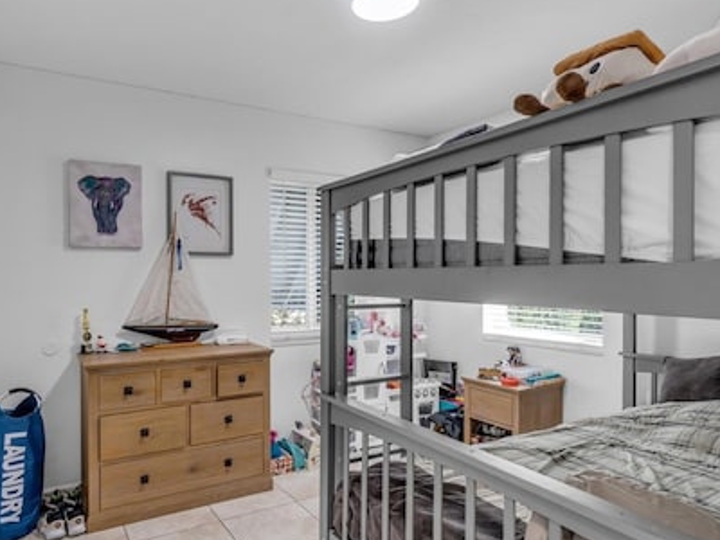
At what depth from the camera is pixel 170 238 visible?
3.26 meters

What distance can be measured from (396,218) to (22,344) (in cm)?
246

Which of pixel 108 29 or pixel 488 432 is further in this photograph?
pixel 488 432

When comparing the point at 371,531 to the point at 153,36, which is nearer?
the point at 371,531

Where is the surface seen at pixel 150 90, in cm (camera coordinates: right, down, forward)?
(-140, -119, 325)

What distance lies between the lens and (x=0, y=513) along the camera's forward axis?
239cm

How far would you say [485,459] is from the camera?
4.21 ft

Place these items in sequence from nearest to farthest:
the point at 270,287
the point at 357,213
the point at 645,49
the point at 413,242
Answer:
the point at 645,49 → the point at 413,242 → the point at 357,213 → the point at 270,287

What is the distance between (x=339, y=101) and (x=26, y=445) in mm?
2872

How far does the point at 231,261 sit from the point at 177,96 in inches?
46.7

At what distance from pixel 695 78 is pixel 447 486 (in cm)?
141

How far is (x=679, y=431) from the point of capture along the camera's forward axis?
2.18 metres

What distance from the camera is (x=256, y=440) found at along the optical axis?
10.2 ft

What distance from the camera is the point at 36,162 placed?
2.89 metres

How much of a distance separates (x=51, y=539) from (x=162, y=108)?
102 inches

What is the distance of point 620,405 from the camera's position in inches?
127

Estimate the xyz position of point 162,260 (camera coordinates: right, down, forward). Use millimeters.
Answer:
(-1304, -65, 3228)

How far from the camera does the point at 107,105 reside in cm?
310

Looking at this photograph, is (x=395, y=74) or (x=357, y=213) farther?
(x=395, y=74)

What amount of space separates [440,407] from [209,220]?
2262 millimetres

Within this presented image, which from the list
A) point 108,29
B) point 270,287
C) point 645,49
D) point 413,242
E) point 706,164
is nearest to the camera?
point 706,164

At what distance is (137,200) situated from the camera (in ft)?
10.4

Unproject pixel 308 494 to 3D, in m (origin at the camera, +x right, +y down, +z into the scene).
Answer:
(-0.33, 1.39, 3.11)
